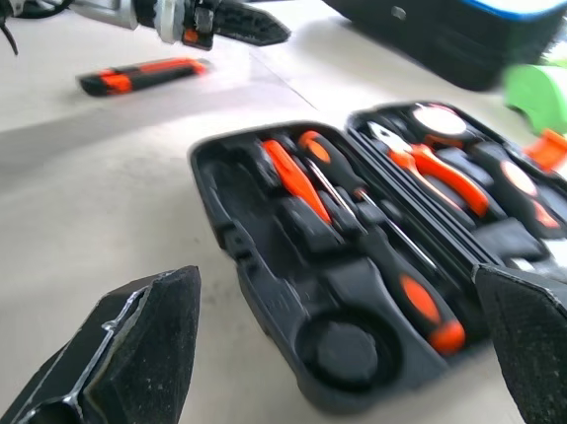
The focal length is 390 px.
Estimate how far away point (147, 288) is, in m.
0.08
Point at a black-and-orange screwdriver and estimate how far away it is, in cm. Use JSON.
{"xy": [113, 81], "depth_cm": 39.2}
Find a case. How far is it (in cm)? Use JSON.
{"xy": [319, 298], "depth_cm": 23.1}
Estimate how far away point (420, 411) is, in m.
0.20
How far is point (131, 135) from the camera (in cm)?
35.6
